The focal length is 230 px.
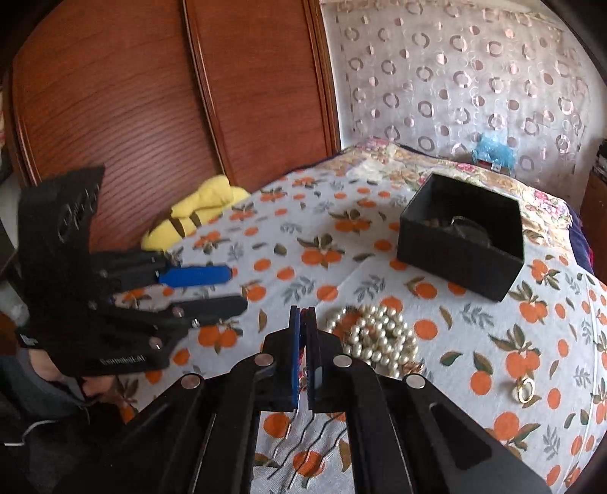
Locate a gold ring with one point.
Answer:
(526,390)

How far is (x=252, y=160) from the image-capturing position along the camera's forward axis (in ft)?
3.120

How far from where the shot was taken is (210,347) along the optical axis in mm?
195

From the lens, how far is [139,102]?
1.665 ft

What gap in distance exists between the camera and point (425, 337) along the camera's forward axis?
0.544ft

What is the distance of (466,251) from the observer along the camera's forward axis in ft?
0.550

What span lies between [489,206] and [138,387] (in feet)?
1.457

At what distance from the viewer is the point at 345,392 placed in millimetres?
69

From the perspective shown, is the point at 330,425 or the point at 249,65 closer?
the point at 330,425

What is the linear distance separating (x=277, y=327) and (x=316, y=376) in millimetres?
133

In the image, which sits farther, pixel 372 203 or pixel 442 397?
pixel 372 203

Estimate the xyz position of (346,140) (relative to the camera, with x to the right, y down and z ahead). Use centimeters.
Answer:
(45.2, -119.8, 219.3)

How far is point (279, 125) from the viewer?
3.227ft

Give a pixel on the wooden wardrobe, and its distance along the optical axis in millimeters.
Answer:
[133,95], 479 millimeters

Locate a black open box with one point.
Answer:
(461, 236)

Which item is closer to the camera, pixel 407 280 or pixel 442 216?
pixel 407 280

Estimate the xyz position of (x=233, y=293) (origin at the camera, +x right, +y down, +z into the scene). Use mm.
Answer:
(-74, 40, 242)

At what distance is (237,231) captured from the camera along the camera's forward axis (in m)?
0.332

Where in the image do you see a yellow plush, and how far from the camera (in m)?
(194, 213), 0.612 m

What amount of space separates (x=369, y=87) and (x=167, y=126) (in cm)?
183.4

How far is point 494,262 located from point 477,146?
1977mm
